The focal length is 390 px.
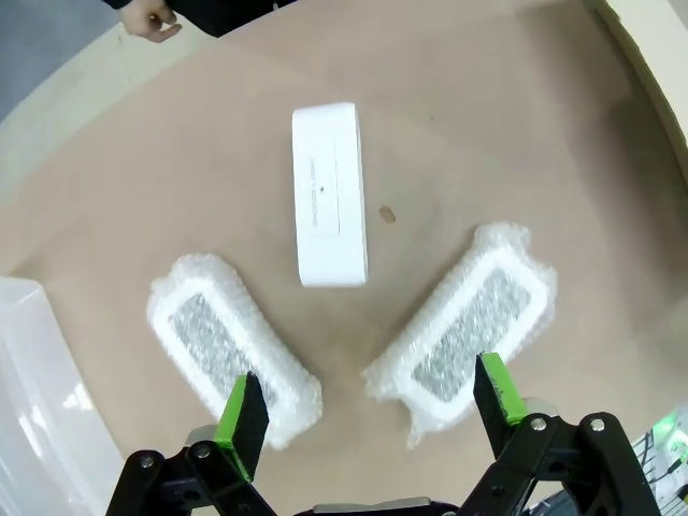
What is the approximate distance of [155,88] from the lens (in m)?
0.346

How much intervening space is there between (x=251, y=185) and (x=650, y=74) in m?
0.353

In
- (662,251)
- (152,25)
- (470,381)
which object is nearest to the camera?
(470,381)

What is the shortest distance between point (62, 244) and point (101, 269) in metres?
0.067

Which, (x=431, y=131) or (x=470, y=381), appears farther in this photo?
(x=431, y=131)

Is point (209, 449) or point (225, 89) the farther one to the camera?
point (225, 89)

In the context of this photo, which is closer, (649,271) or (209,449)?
(209,449)

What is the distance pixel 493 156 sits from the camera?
0.329 metres

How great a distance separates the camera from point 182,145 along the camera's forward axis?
34.6 centimetres

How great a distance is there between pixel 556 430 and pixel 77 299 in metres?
0.443

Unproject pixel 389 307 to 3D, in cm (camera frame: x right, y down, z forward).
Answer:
(4.1, 4.0, 34.0)

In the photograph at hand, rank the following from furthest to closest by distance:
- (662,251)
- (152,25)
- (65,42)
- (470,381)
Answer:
(65,42) → (152,25) → (662,251) → (470,381)

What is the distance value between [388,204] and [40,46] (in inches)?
80.05

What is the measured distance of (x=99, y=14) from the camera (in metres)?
1.229

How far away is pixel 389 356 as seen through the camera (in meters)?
0.302

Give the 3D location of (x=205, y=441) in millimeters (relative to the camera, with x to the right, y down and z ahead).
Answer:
(-39, 50, 97)

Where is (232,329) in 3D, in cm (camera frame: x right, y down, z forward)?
(-8.8, 5.3, 29.7)

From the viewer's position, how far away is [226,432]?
0.104 m

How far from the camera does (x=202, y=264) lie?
0.307 metres

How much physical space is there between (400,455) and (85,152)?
0.461m

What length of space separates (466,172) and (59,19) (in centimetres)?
205.7

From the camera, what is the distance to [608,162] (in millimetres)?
321

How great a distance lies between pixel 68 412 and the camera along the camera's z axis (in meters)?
0.305
